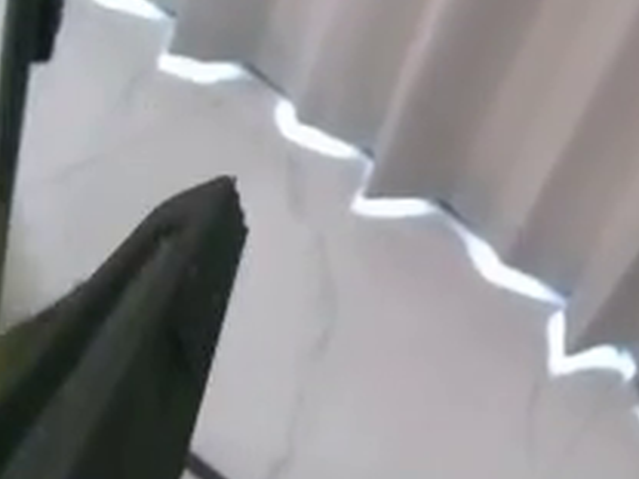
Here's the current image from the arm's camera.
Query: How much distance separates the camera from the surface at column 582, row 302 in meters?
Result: Close to 1.49m.
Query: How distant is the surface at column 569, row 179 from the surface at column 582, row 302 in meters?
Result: approx 0.19m
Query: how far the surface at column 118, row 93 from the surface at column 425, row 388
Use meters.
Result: Approximately 0.68m.
